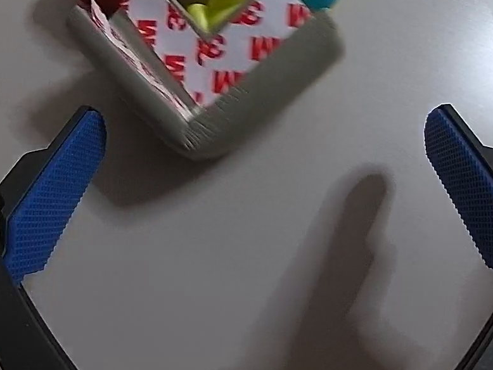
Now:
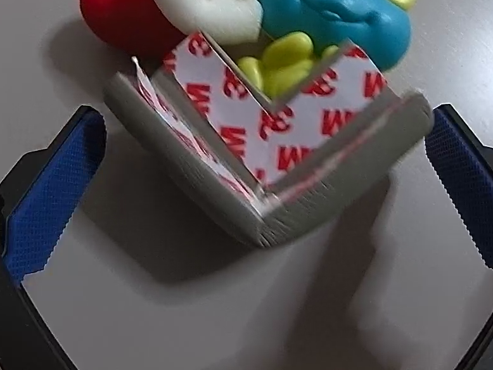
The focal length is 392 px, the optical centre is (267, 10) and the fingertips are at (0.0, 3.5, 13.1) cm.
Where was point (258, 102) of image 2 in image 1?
[195, 32]
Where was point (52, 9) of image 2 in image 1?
out of view
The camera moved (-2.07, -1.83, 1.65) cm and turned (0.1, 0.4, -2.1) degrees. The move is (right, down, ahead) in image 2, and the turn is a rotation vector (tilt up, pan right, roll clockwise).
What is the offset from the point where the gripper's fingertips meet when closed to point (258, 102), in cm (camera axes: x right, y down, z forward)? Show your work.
In image 1: (195, 32)
Lens distortion: small
With the camera's turn undone = (195, 32) rotated by (-0.1, -0.4, 2.1) degrees = (191, 30)
Disparity in y = 30 - 102 = -72 px
Pixels from centre = 30 - 10 = 20 px
Depth = (focal length * move down - pixels from centre * move ahead) / disparity = (392 * (-1.83) - 20 * 1.65) / (-72) = (-717.36 - 33) / (-72) = -750.36 / (-72) = 10.4 cm
Right of the camera = (x - centre x) * depth / focal length = (258 - 267) * 10.4 / 392 = -0.2 cm
Down from the camera = (y - centre y) * depth / focal length = (102 - 10) * 10.4 / 392 = 2.4 cm
From the fingertips = (right, down, depth) - fingertips = (-0.2, 2.4, 10.4) - (0.0, 3.5, 13.1) = (-0.2, -1.1, -2.7) cm
If I closed now, would that point be between the fingertips? maybe
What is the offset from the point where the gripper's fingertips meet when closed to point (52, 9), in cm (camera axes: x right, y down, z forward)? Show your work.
In image 1: out of view, so can't triangulate
Depth ~ 15.1 cm
Right of the camera ~ -9.3 cm
Down from the camera ~ 0.0 cm
From the fingertips = (right, down, depth) - fingertips = (-9.3, 0.0, 15.1) - (0.0, 3.5, 13.1) = (-9.3, -3.5, 2.0) cm
If I closed now, would that point be between the fingertips? no
